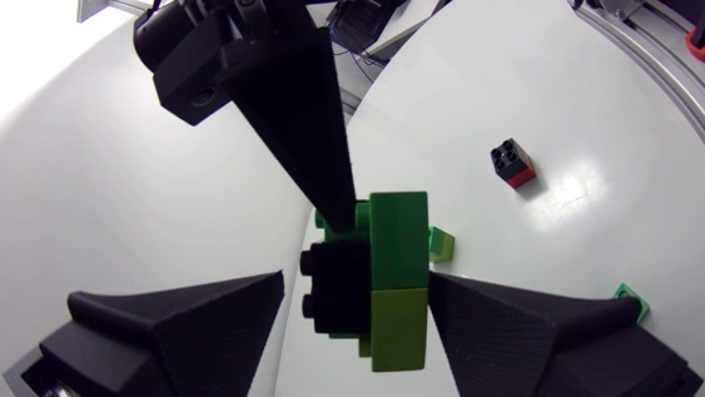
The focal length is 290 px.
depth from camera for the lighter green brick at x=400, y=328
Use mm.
I'd estimate 87 millimetres.

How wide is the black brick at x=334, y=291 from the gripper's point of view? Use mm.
roughly 19 millimetres

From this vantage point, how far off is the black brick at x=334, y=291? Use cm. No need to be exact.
The depth is 9 centimetres.

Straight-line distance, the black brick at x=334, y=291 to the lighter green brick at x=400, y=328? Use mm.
Looks like 25 millimetres.

